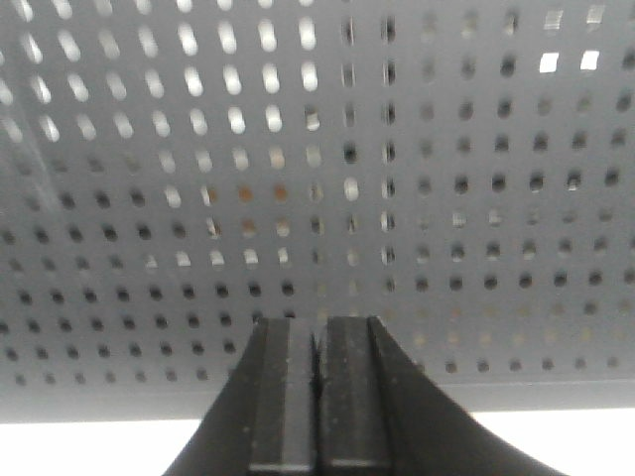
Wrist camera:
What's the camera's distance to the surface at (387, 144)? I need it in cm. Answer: 20.8 centimeters.
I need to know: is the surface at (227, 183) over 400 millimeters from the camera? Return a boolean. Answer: False
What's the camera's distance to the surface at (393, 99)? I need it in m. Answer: 0.201 meters.
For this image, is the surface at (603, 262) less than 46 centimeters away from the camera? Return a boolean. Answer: True
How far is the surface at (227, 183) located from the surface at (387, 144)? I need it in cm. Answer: 7.1 centimeters.
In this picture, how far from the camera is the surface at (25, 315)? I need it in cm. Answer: 24.3 centimeters.
